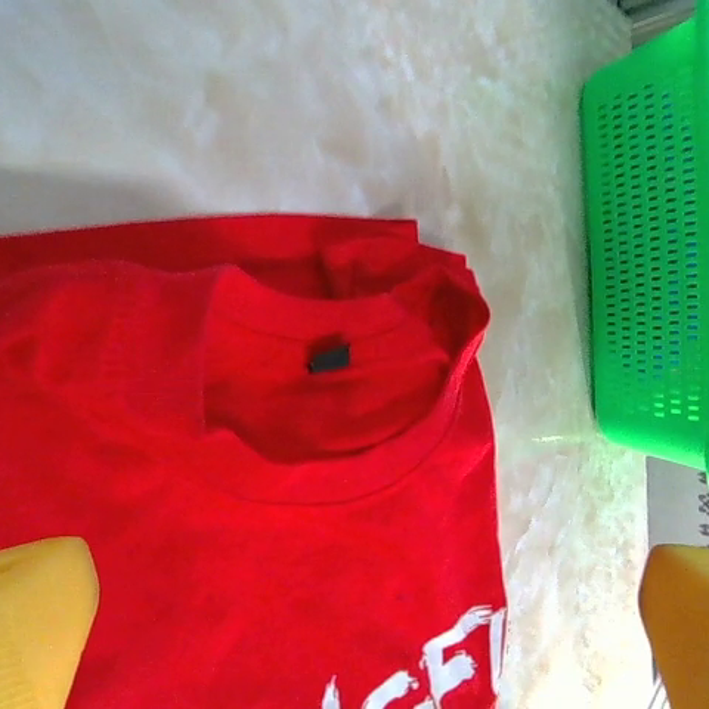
To get rid of the green basket located at (672, 126) with a single half-width crop, which side should I cut away, right or left?
Right

Suppose someone pokes the green basket located at (672, 126) so it slides right in the picture; does it go away from the centre or toward the centre of the frame?
Away from the centre

Suppose the left side of the image were blacked out. Would the part of the t-shirt located at (240, 402) be hidden?
Yes

